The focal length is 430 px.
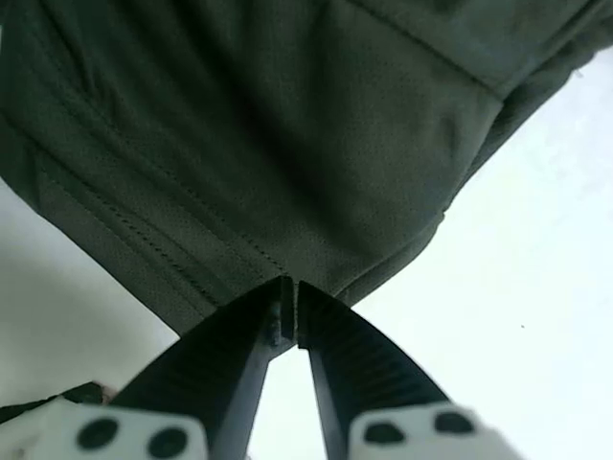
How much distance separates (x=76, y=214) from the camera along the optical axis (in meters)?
0.136

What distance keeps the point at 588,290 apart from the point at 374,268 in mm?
78

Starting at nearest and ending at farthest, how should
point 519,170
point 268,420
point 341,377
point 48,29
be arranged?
point 341,377 → point 48,29 → point 519,170 → point 268,420

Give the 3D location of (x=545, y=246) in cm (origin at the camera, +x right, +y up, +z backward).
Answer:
(7.6, -0.5, -14.4)

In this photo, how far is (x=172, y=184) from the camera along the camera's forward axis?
0.430ft

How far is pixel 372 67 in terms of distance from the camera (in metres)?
0.105

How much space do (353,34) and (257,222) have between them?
61mm

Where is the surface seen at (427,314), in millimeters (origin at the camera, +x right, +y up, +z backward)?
(39, -30, -152)

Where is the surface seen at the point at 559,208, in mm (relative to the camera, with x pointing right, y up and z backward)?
(78, 7, -140)

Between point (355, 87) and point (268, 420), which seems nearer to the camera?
point (355, 87)

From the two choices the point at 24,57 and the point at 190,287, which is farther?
the point at 190,287

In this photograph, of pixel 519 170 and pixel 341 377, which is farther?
pixel 519 170

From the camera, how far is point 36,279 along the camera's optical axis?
0.144 metres

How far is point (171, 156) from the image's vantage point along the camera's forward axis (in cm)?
12.8

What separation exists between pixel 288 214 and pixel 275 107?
33 millimetres

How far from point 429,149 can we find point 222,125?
58 millimetres

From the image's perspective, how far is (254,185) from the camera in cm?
13.0

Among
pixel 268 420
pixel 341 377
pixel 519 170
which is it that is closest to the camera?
pixel 341 377

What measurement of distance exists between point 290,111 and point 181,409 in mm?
76

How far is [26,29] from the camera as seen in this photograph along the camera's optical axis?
0.113 m

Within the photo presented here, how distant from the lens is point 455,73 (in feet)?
0.350

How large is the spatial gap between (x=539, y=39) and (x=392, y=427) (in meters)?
0.096

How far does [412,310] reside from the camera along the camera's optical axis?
0.498 feet
